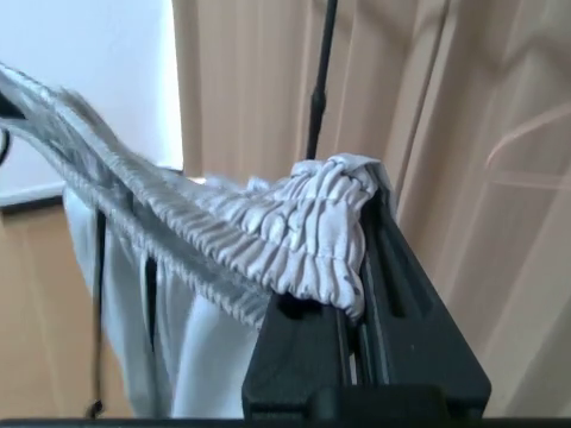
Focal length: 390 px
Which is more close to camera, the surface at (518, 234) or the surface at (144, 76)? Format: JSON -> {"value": "surface at (518, 234)"}
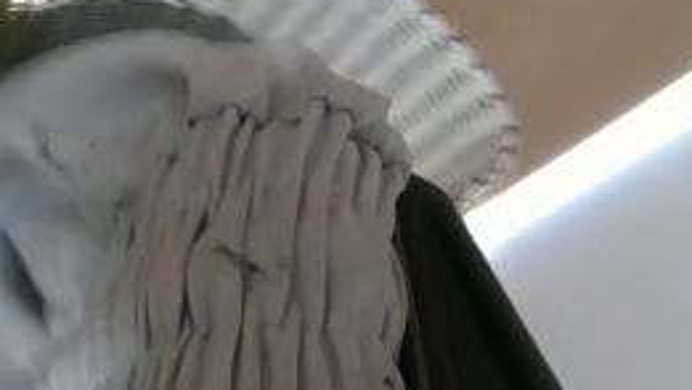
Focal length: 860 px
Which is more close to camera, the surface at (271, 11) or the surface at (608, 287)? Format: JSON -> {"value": "surface at (271, 11)"}
